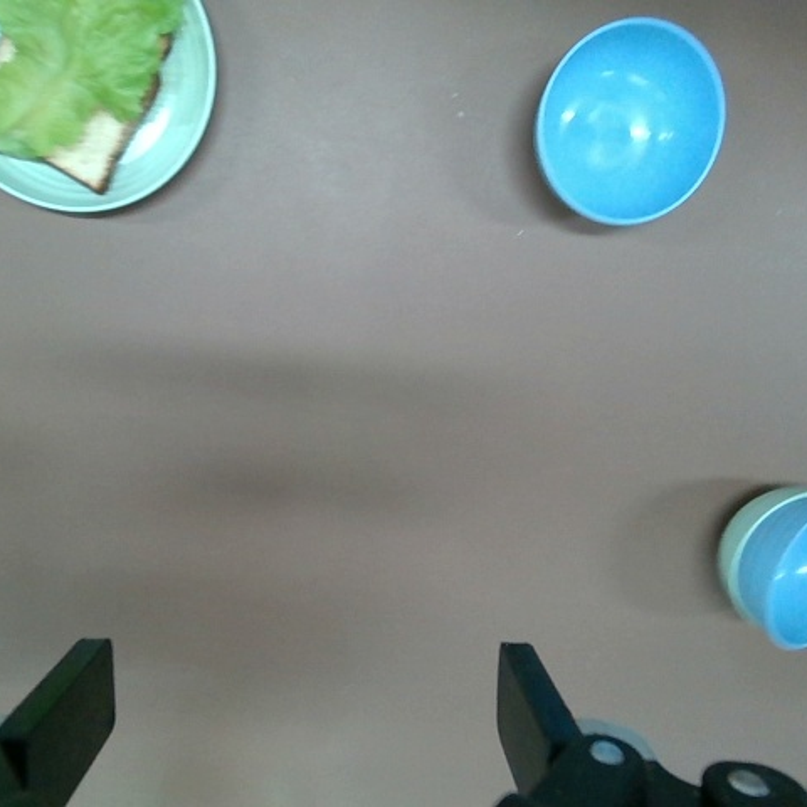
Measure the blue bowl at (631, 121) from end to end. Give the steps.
True size ~ 13.9 cm
Edges: (558, 195), (704, 48)
Size in the image = sqrt((704 - 558)**2 + (195 - 48)**2) = 207 px
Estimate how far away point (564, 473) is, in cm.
57.4
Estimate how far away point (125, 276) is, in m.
0.51
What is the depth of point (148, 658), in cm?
59.1
